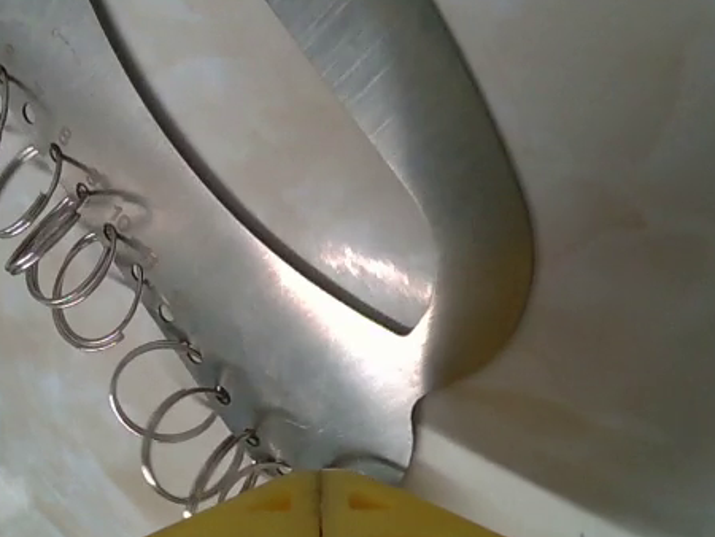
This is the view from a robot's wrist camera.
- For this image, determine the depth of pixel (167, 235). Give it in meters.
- 0.120m
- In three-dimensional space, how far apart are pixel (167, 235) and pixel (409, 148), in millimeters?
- 55mm
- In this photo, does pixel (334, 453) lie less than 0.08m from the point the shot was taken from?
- no
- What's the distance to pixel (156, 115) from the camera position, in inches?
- 4.4in
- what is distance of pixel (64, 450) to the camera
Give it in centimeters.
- 17.9cm
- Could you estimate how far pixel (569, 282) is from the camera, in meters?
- 0.083m
